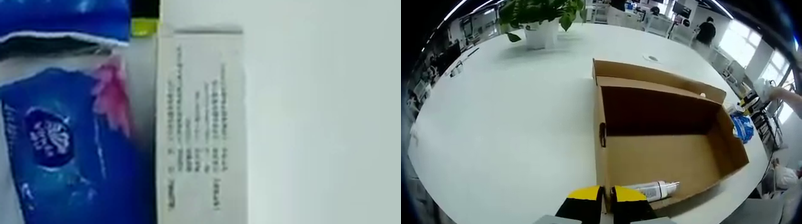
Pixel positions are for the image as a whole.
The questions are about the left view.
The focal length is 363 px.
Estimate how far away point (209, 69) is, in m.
0.108
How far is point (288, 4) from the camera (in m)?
0.183
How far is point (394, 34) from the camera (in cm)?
19.3
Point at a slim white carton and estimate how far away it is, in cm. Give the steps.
Pixel: (201, 193)
Edge pixels: (156, 201), (247, 201)
Apparent size = 247 − 156 = 91 px
Physical size ≈ 2.7 cm
Distance = focal length × physical size ÷ apparent size = 363 × 2.7 ÷ 91 = 10.8 cm
